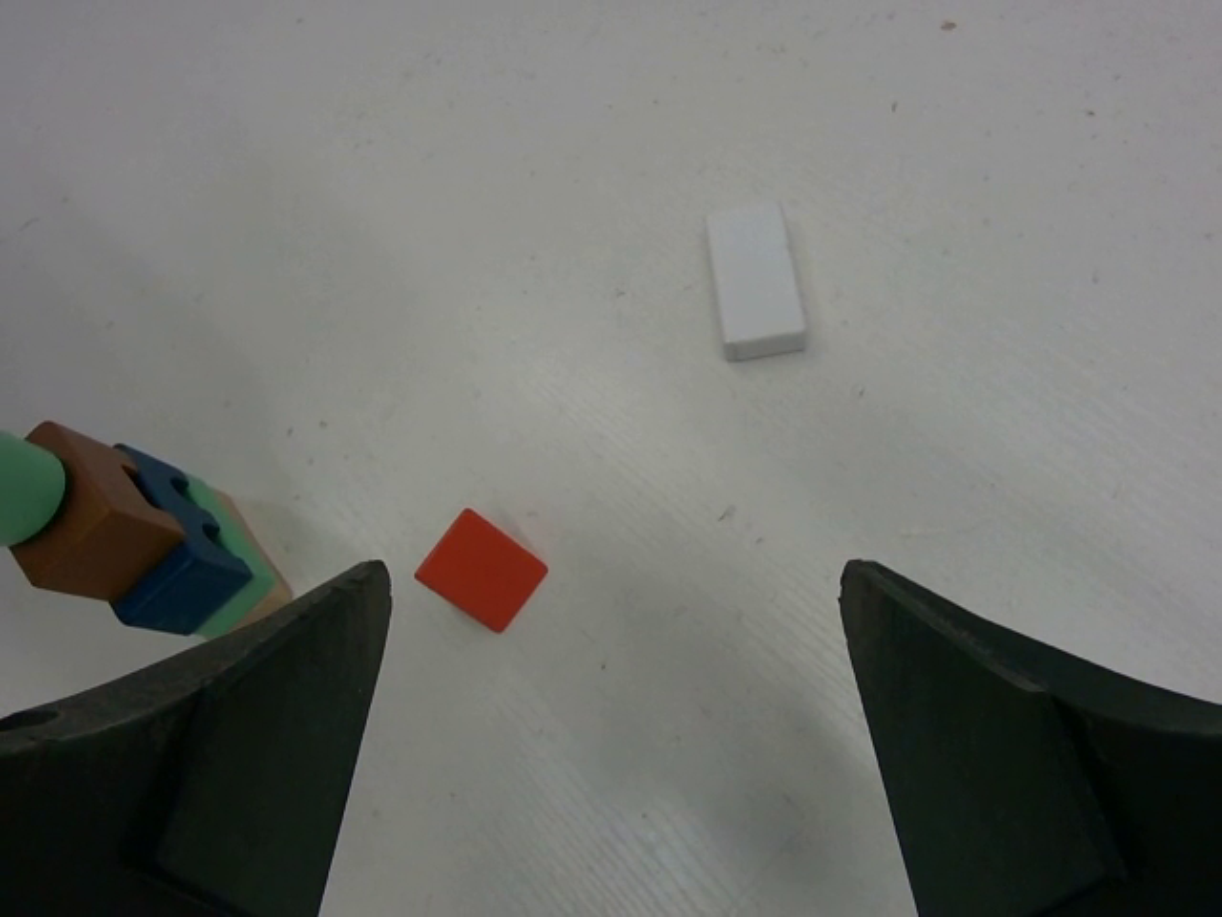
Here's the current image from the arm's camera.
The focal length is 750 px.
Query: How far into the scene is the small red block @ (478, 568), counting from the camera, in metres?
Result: approximately 0.258 m
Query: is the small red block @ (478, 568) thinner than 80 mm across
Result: yes
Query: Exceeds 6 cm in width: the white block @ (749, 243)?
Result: no
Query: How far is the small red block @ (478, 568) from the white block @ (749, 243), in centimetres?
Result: approximately 15.8 cm
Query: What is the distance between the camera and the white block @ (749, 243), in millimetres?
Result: approximately 287 mm
